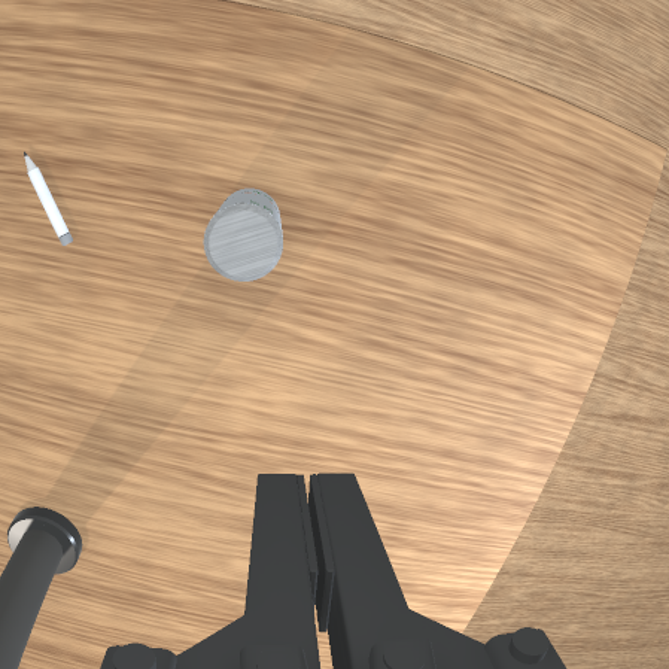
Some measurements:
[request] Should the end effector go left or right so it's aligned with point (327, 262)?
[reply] right
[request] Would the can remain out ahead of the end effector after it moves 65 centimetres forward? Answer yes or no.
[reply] No
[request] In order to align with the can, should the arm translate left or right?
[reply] left
